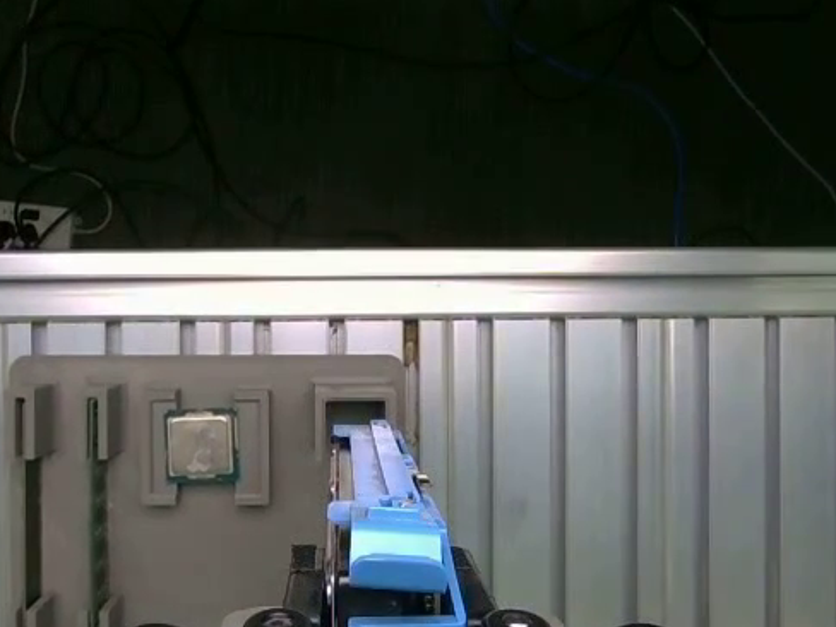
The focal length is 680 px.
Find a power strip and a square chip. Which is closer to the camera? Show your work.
Power strip: at (4, 216), depth ≈ 116.4 cm
Square chip: at (204, 447), depth ≈ 34.2 cm
Depths: 34.2 < 116.4
Closer to the camera: square chip
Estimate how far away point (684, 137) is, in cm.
122.1
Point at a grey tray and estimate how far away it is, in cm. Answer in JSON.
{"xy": [295, 490], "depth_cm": 35.4}
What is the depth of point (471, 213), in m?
1.21
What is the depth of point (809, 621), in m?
0.37
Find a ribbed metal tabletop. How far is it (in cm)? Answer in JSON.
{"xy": [653, 458], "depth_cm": 37.0}
